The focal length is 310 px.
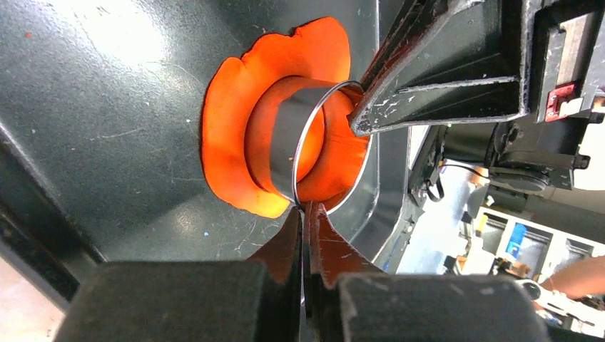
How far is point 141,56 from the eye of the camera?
4.07 inches

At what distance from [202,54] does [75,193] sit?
67mm

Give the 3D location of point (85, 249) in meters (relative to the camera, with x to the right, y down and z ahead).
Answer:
(-0.074, 0.026, 0.102)

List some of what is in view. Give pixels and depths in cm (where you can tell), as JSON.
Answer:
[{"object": "ring cutter", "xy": [285, 153]}, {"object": "black tray", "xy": [107, 107], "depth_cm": 10.0}, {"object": "dough", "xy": [228, 114], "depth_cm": 13.5}]

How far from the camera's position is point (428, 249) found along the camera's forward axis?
57.8 centimetres

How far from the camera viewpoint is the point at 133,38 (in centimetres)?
10.0

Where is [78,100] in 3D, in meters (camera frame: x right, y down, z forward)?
(-0.070, -0.022, 0.093)

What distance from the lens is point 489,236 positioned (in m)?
3.507

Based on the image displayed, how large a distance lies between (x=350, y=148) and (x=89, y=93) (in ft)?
0.443

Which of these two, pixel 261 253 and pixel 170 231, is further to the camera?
pixel 170 231

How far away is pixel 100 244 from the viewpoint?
0.110m

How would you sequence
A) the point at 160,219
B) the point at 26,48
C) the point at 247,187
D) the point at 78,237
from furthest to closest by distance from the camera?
the point at 247,187
the point at 160,219
the point at 78,237
the point at 26,48

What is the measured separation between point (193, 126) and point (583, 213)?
431.3cm

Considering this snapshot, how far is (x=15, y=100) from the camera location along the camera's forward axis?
8.2cm

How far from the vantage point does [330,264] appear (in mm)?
77

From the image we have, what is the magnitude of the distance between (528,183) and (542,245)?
12.437 ft

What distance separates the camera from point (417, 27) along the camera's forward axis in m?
0.122

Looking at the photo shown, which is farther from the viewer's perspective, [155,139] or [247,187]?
[247,187]
